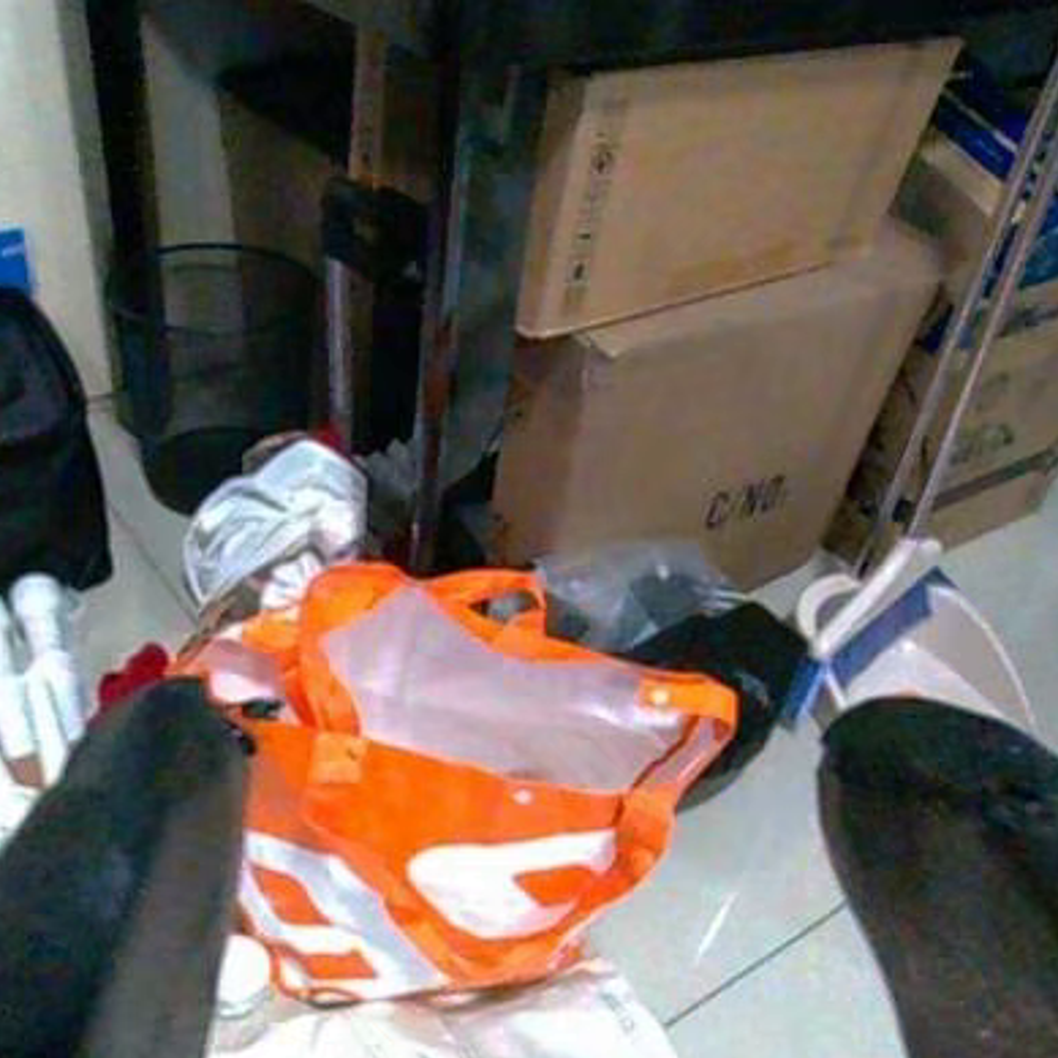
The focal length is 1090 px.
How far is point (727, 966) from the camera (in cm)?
93.2
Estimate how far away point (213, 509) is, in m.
1.147
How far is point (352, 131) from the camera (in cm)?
102.0
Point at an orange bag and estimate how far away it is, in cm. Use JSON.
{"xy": [469, 776], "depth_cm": 69.6}
